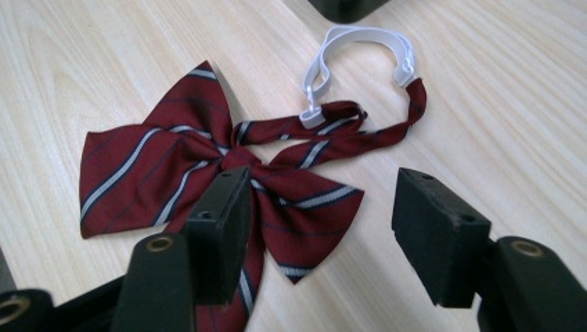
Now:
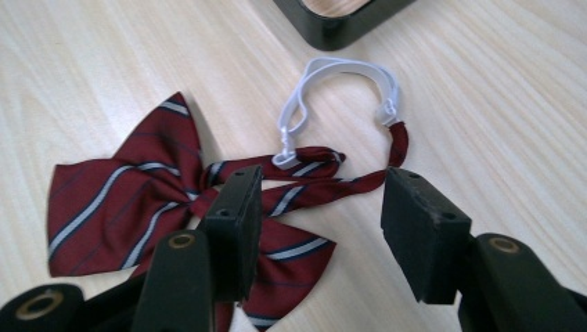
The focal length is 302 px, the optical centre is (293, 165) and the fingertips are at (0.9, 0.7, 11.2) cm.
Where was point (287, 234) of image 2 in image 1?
[315, 183]
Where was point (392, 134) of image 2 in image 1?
[409, 93]
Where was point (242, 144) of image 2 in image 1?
[267, 108]
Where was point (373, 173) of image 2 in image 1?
[393, 126]
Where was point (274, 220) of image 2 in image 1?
[303, 171]
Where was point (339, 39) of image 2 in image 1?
[354, 12]
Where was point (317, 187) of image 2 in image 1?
[343, 140]
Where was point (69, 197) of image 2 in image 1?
[101, 161]
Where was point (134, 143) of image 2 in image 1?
[164, 109]
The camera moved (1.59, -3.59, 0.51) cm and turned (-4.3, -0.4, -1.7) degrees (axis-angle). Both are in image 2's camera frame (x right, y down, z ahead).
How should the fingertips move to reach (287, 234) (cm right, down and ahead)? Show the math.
Same point in image 1: (315, 183)
Lens distortion: small
Corrected for the turn = (315, 183) rotated by (4.3, 0.4, 1.7) degrees = (317, 161)
Shift in y = 161 - 234 = -73 px
Pixels from centre = 161 - 165 = -4 px
Depth = (focal length · move down - pixels from centre · move ahead) / shift = (302 · (-3.59) - (-4) · 0.51) / (-73) = (-1084.18 - (-2.04)) / (-73) = -1082.14 / (-73) = 14.8 cm
Right of the camera = (x - centre x) · depth / focal length = (287 - 293) · 14.8 / 302 = -0.3 cm
Down from the camera = (y - centre y) · depth / focal length = (234 - 165) · 14.8 / 302 = 3.4 cm
From the fingertips = (right, down, depth) - fingertips = (-0.3, 3.4, 14.8) - (0.9, 0.7, 11.2) = (-1.2, 2.7, 3.6) cm
Between the fingers? no
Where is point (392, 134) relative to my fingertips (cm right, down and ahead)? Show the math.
Same point in image 1: (409, 93)
Lens distortion: small
Corrected for the turn = (409, 93) rotated by (4.3, 0.4, 1.7) degrees = (416, 72)
Shift in y = 72 - 134 = -62 px
Pixels from centre = 72 - 165 = -93 px
Depth = (focal length · move down - pixels from centre · move ahead) / shift = (302 · (-3.59) - (-93) · 0.51) / (-62) = (-1084.18 - (-47.43)) / (-62) = -1036.75 / (-62) = 16.7 cm
Right of the camera = (x - centre x) · depth / focal length = (392 - 293) · 16.7 / 302 = 5.5 cm
Down from the camera = (y - centre y) · depth / focal length = (134 - 165) · 16.7 / 302 = -1.7 cm
From the fingertips = (right, down, depth) - fingertips = (5.5, -1.7, 16.7) - (0.9, 0.7, 11.2) = (4.6, -2.4, 5.5) cm
Between the fingers? no
